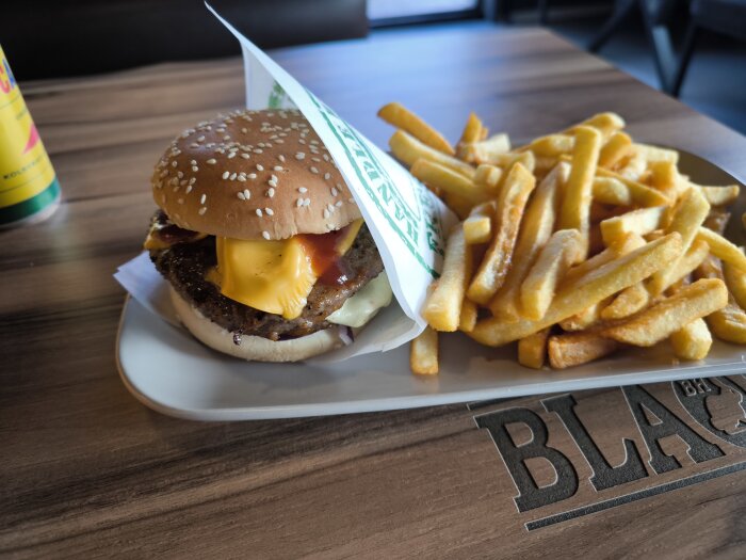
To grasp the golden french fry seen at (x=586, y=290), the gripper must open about 1.3 centimetres.
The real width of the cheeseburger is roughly 10.4 centimetres.
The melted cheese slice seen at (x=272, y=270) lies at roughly 38.9 centimetres from the camera.
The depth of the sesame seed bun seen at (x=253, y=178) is 38.8 centimetres.
